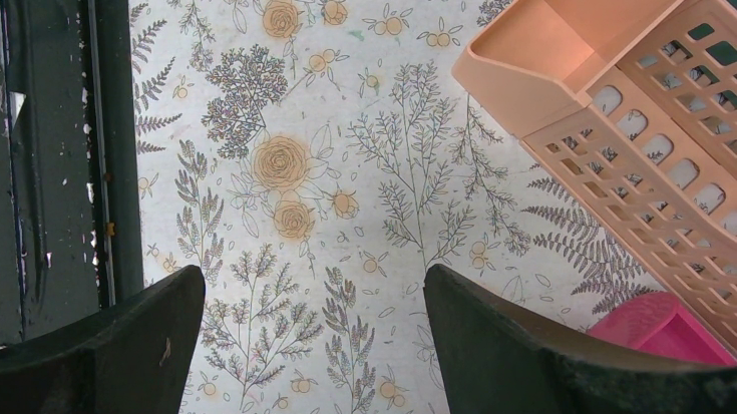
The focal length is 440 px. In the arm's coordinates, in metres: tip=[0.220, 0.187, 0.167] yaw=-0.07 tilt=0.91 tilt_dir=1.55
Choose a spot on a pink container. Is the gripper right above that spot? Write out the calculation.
Pink container: at (650, 326)
Spot straight below the gripper: (332, 254)
Error right in the picture ≈ 0.187 m
Error up in the picture ≈ -0.042 m
Picture right, in the arm's axes = (cos(yaw), sin(yaw)) = (cos(-0.07), sin(-0.07)) = (0.998, -0.070)
Picture up, in the arm's axes = (-sin(yaw), cos(yaw)) = (0.070, 0.998)
Move = error right * picture right + error up * picture up = 0.187 * (0.998, -0.070) + (-0.042) * (0.070, 0.998) = (0.184, -0.055) m
Target = tip + move = (0.220, 0.187) + (0.184, -0.055) = (0.404, 0.132) m
Length of the move = sqrt(0.184^2 + (-0.055)^2) = 0.192 m
Lined up (within 0.02 m)? 0.192 >= 0.02, so no
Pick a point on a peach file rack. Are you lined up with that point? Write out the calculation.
Peach file rack: at (597, 68)
Spot straight below the gripper: (332, 254)
Error right in the picture ≈ 0.145 m
Error up in the picture ≈ 0.100 m
Picture right, in the arm's axes = (cos(yaw), sin(yaw)) = (cos(-0.07), sin(-0.07)) = (0.998, -0.070)
Picture up, in the arm's axes = (-sin(yaw), cos(yaw)) = (0.070, 0.998)
Move = error right * picture right + error up * picture up = 0.145 * (0.998, -0.070) + 0.100 * (0.070, 0.998) = (0.152, 0.090) m
Target = tip + move = (0.220, 0.187) + (0.152, 0.090) = (0.372, 0.277) m
Length of the move = sqrt(0.152^2 + 0.090^2) = 0.177 m
Lined up (within 0.02 m)? 0.177 >= 0.02, so no
